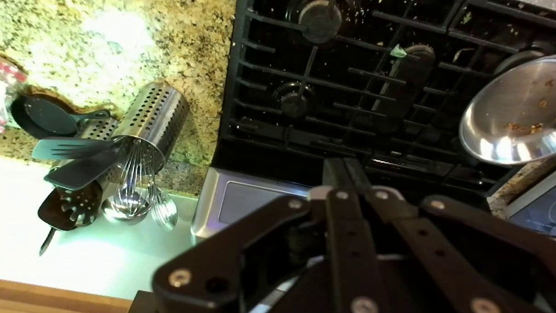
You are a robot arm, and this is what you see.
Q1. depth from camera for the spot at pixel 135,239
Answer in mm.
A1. around 815 mm

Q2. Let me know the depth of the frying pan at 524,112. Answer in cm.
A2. around 70.9 cm

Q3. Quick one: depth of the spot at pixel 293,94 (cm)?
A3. around 75.7 cm

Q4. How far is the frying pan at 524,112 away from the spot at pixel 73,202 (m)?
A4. around 0.941 m

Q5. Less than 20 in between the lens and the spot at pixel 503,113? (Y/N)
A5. N

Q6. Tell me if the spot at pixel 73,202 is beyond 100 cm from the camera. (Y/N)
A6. N

